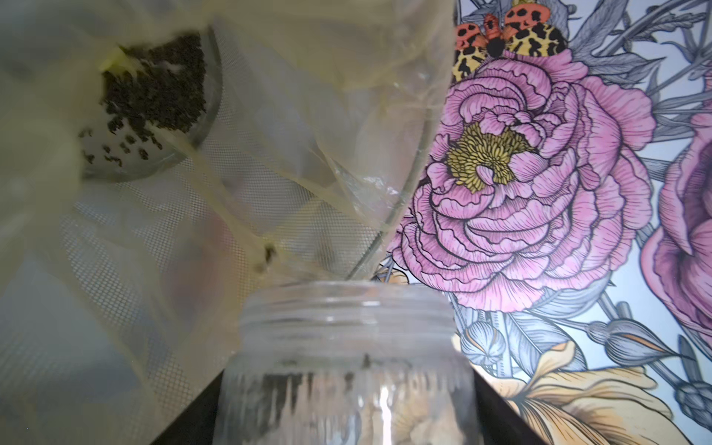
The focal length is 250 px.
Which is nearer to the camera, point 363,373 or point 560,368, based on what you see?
point 363,373

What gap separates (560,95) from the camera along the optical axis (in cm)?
31.6

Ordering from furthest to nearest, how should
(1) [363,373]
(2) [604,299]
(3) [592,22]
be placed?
(3) [592,22], (2) [604,299], (1) [363,373]

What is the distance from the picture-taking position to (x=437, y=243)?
347 mm

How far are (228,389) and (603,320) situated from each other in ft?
1.288

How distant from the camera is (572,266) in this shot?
0.297 meters

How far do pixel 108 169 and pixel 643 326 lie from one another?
605 mm

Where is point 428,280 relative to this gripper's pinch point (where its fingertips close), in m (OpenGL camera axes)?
(0.109, -0.010, -0.250)

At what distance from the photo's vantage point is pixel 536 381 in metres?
0.298

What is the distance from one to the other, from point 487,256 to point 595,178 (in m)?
0.147

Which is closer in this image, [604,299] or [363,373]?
[363,373]

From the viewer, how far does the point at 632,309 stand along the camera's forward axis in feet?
0.911

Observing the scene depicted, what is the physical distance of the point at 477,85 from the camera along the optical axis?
13.72 inches

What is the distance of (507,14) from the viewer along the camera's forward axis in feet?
1.131

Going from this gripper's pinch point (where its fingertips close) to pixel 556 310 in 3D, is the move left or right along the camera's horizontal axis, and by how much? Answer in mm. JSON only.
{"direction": "right", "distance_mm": 247}

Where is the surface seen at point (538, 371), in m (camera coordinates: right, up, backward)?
(0.227, -0.155, -0.299)

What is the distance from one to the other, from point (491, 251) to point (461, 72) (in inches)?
9.45

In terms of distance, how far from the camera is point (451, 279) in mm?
336

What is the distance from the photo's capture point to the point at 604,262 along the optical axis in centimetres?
28.8

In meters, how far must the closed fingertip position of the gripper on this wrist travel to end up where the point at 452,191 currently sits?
0.307

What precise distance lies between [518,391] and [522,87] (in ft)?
1.185

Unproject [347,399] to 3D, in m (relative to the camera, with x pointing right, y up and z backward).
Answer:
(0.000, -0.038, -0.061)

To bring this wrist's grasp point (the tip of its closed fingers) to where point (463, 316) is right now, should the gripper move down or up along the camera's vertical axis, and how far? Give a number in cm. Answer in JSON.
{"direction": "down", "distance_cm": 5.2}

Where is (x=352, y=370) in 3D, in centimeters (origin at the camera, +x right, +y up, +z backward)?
(0.1, -3.2, -6.3)

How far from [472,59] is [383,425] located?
0.433 metres

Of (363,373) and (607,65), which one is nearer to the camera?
(363,373)

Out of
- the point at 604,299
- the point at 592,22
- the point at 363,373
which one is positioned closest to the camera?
the point at 363,373
